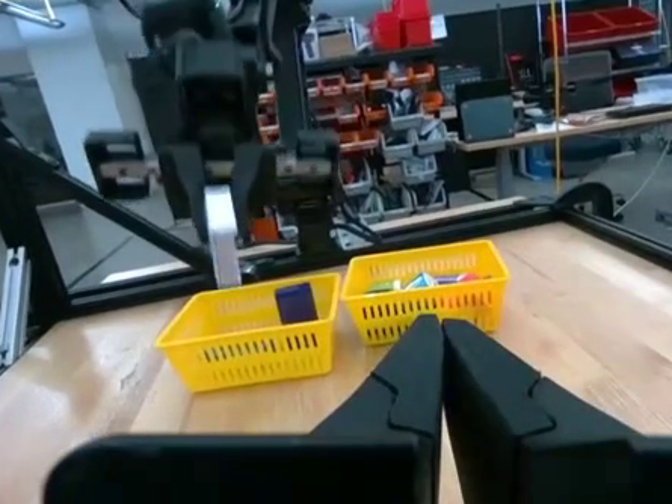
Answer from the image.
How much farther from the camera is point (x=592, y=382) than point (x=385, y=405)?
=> 27.6 cm
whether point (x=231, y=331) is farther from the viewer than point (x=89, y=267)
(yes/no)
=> No
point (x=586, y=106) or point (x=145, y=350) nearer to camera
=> Point (x=145, y=350)
